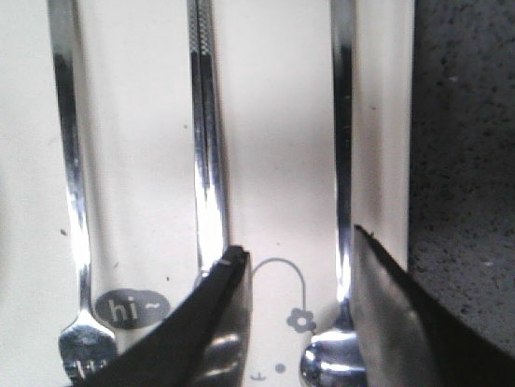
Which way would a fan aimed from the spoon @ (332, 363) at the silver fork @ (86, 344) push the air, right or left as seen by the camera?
left

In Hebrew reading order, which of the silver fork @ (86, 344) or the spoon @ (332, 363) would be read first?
the spoon

